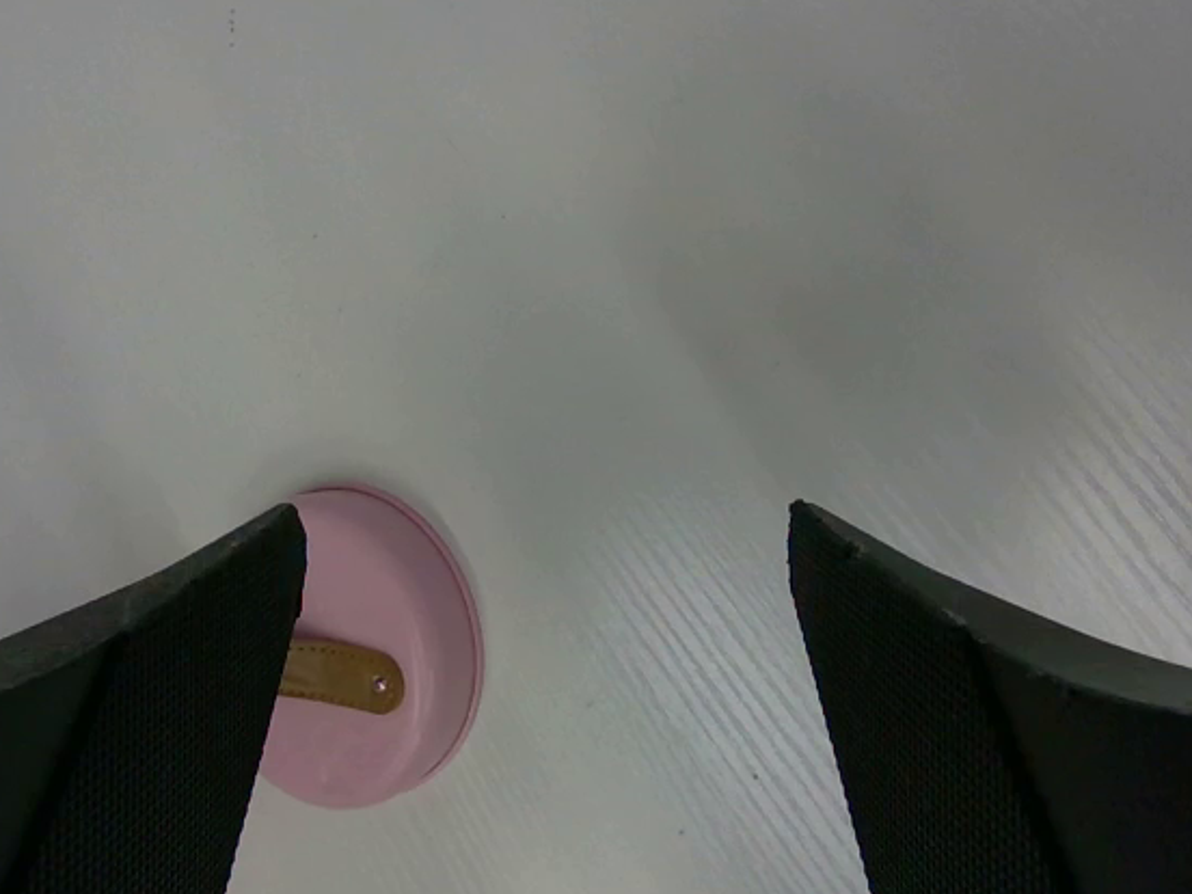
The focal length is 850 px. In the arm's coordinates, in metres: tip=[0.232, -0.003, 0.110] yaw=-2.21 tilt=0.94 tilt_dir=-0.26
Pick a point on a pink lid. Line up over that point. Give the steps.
Pink lid: pixel (372, 642)
Where the gripper would land: (704, 474)
Offset right in the image ≈ -0.100 m
Offset up in the image ≈ -0.055 m
Image right, in the arm's axes = (cos(yaw), sin(yaw)) = (cos(-2.21), sin(-2.21)) = (-0.597, -0.803)
Image up, in the arm's axes = (-sin(yaw), cos(yaw)) = (0.803, -0.597)
Move = offset right × image right + offset up × image up = -0.100 × (-0.597, -0.803) + (-0.055) × (0.803, -0.597) = (0.016, 0.113) m
Target = tip + move = (0.232, -0.003) + (0.016, 0.113) = (0.248, 0.110) m
Distance to move = √(0.016² + 0.113²) = 0.114 m
Lined up already (within 0.02 m)? 0.114 ≥ 0.02, so no
